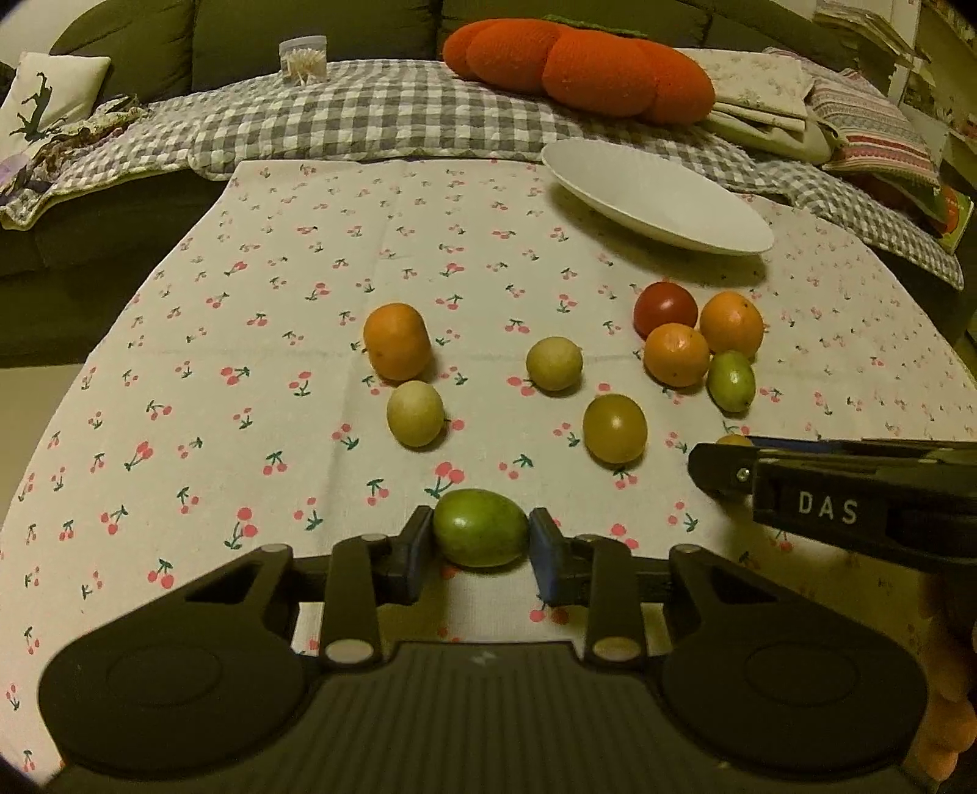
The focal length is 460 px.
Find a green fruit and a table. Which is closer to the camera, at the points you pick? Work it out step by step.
Green fruit: pixel (480, 536), depth: about 13.9 cm
Table: pixel (182, 379), depth: about 20.7 cm
Depths: 13.9 < 20.7
Answer: green fruit
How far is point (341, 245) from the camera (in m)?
0.30
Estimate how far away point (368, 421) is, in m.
0.20
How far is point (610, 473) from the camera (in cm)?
19.1
